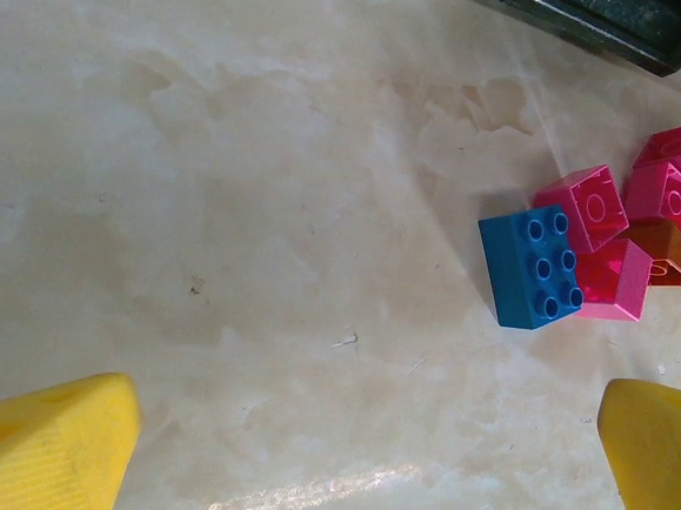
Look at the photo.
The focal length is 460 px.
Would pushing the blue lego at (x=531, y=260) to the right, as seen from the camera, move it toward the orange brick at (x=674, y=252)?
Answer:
Yes
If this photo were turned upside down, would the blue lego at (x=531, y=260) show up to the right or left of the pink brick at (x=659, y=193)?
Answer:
Right
